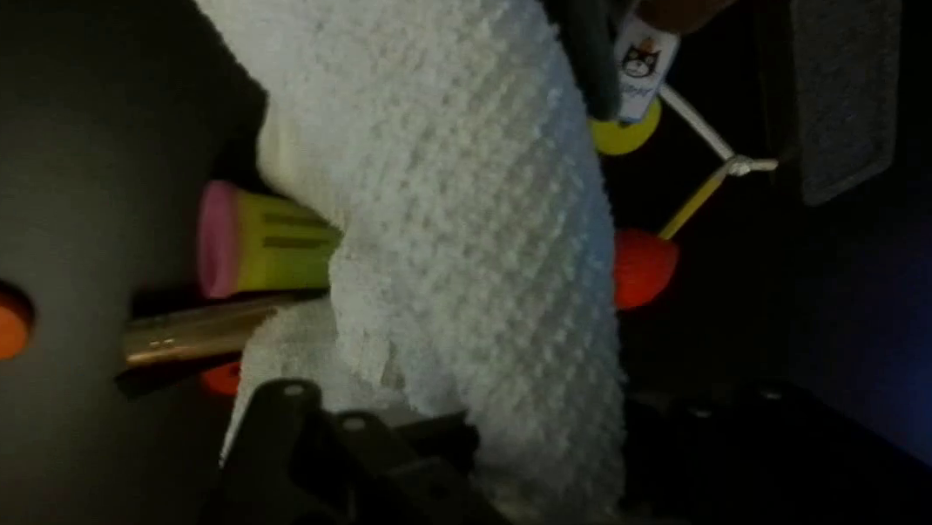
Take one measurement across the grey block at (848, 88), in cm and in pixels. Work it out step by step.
Physical size ≈ 7.2 cm
Edge pixels: (760, 88), (897, 88)
Apparent size = 897 − 760 = 137 px
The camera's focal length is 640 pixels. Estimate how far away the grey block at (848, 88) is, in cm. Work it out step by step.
Depth = focal length × physical size ÷ apparent size = 640 × 7.2 ÷ 137 = 33.6 cm
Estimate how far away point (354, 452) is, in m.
0.11
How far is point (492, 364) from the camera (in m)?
0.13
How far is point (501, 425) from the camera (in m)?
0.13
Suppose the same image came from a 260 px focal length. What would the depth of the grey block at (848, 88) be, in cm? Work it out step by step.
Depth = focal length × physical size ÷ apparent size = 260 × 7.2 ÷ 137 = 13.7 cm
